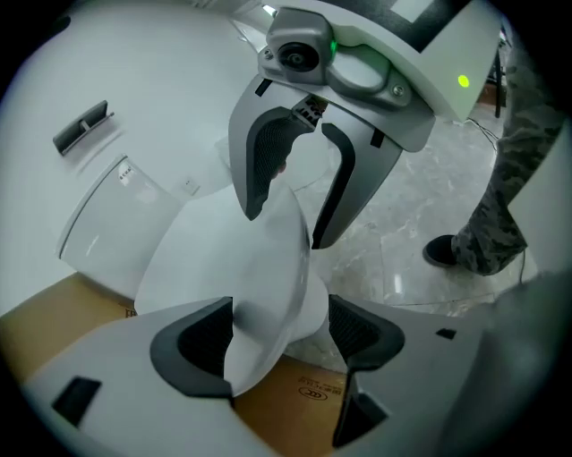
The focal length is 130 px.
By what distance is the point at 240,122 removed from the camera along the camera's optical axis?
7.7cm

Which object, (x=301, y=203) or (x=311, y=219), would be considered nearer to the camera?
(x=311, y=219)

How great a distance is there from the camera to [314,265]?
551mm

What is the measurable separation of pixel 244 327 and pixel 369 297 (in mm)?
464

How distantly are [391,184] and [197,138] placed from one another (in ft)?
3.66

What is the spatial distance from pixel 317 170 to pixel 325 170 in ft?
0.26

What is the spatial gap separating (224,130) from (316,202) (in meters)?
0.86

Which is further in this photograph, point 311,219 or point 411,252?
point 311,219

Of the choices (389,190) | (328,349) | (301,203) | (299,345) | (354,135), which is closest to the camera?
(354,135)

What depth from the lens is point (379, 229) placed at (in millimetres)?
479

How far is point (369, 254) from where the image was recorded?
457 millimetres

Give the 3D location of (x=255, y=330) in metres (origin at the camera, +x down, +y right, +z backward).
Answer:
(0.072, -0.022, -0.081)

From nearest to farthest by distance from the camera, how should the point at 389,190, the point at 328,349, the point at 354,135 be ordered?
1. the point at 354,135
2. the point at 328,349
3. the point at 389,190

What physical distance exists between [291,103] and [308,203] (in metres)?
0.71

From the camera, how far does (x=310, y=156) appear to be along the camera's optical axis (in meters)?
0.70

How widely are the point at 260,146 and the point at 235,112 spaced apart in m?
0.03

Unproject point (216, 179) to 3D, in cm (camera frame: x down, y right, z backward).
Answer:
(-31.6, -44.6, -78.4)

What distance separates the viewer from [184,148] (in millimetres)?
601

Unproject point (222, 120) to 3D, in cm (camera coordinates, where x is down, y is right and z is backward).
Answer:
(-82.0, -47.8, -80.7)

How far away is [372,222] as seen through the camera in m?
0.51

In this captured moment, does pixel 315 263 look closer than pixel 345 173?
No

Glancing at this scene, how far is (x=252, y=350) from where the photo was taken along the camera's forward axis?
7.4 centimetres

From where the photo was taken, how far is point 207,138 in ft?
2.35
